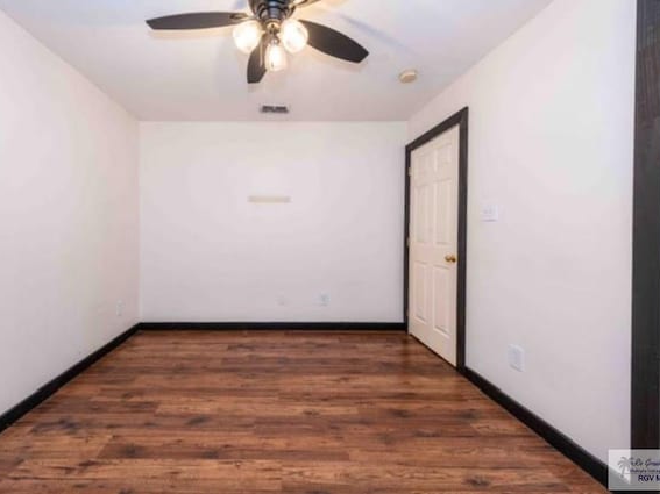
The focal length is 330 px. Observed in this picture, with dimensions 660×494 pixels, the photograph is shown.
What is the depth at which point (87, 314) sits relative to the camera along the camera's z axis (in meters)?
2.66

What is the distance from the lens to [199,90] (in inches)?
109

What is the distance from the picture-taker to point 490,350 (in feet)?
7.37

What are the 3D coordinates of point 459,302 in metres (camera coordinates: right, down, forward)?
(0.99, 0.43, 2.56)

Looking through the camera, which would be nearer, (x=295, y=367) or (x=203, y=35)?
(x=203, y=35)

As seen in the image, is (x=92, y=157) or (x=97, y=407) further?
(x=92, y=157)

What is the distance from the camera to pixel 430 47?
7.09 feet

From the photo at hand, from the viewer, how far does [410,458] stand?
1629mm

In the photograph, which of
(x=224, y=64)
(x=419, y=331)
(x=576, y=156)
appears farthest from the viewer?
(x=419, y=331)

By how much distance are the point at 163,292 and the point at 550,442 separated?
3535mm

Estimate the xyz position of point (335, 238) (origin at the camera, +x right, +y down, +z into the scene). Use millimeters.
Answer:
(65, -88, 3652)

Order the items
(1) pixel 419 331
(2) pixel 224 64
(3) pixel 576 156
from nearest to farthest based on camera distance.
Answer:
(3) pixel 576 156
(2) pixel 224 64
(1) pixel 419 331

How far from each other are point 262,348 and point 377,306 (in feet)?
4.31

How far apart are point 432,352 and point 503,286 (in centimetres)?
114

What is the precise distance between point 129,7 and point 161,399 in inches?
90.5

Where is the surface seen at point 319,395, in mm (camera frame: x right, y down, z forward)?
(-70, 1000, 2238)

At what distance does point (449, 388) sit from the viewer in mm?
2338

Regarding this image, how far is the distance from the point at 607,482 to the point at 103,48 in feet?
11.8

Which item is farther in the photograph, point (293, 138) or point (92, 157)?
point (293, 138)

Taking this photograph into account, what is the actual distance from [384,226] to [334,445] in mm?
2387

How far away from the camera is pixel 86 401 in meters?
2.14

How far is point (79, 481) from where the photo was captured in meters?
1.46

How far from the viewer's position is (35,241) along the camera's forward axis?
207 centimetres
